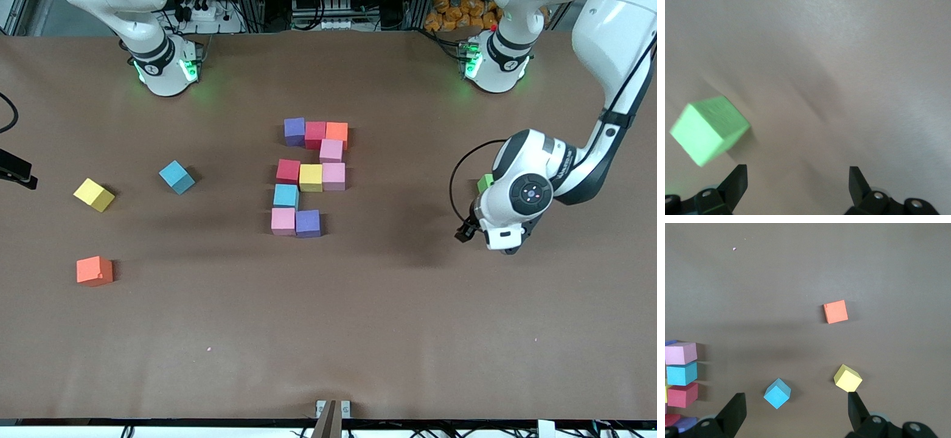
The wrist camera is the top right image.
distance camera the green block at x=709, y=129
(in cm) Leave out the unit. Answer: 20.8
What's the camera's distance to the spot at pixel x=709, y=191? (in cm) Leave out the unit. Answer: 10.6
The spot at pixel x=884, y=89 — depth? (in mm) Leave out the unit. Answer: 207
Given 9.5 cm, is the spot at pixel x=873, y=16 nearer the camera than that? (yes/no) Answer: no
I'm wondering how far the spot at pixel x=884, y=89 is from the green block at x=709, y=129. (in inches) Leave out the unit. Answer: 8.5
